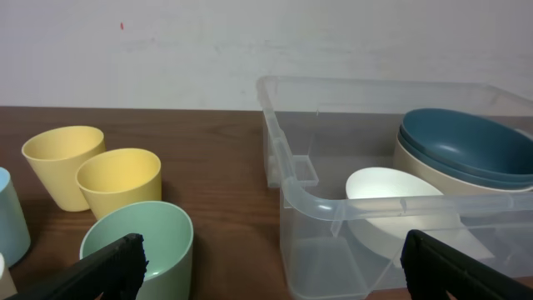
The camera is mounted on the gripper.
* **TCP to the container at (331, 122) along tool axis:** 32.1 cm
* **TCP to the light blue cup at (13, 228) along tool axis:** 11.8 cm
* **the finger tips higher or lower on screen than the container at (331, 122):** lower
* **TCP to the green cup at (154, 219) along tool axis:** 12.2 cm
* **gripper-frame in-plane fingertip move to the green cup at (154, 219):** left: 10.3 cm; down: 9.2 cm
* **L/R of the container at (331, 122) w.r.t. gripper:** right
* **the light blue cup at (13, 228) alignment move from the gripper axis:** left: 23.3 cm; down: 10.0 cm
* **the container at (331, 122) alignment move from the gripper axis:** right: 9.8 cm; down: 7.1 cm
